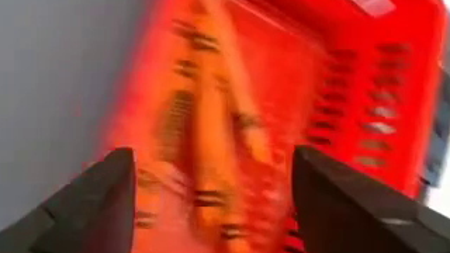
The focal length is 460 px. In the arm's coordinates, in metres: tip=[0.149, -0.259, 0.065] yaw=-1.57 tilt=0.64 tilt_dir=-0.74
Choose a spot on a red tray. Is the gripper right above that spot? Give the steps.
Red tray: pixel (341, 31)
Spot straight below the gripper: (111, 163)
Gap right in the image ~ 0.100 m
Gap up in the image ~ 0.058 m
Image right, in the arm's axes = (cos(yaw), sin(yaw)) = (cos(-1.57), sin(-1.57)) = (0.001, -1.000)
Image up, in the arm's axes = (-sin(yaw), cos(yaw)) = (1.000, 0.001)
Move = gap right * image right + gap up * image up = 0.100 * (0.001, -1.000) + 0.058 * (1.000, 0.001) = (0.058, -0.100) m
New position = tip + move = (0.149, -0.259) + (0.058, -0.100) = (0.207, -0.359) m
Distance to move = sqrt(0.058**2 + (-0.100)**2) = 0.116 m
Lined up (within 0.02 m)? 0.116 >= 0.02, so no
